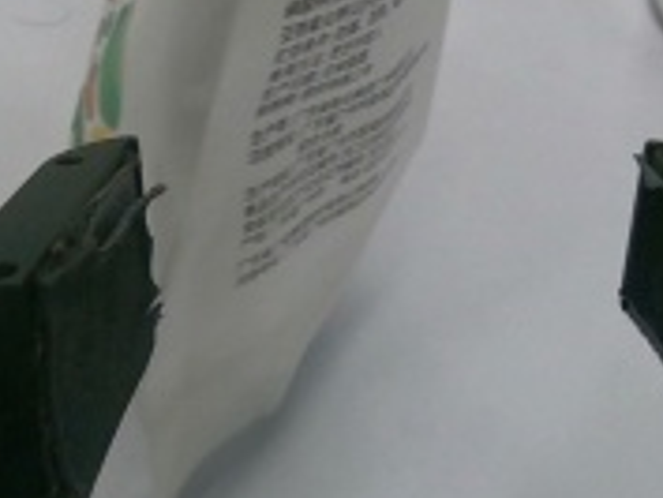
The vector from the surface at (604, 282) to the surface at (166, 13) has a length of 15 cm.
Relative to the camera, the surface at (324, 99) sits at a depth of 11 cm.
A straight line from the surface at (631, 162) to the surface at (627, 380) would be 8 cm long.
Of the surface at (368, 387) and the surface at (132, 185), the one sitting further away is the surface at (368, 387).
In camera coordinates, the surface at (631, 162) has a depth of 24 cm.
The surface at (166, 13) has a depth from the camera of 10 cm.
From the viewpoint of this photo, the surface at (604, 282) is 22 cm away.
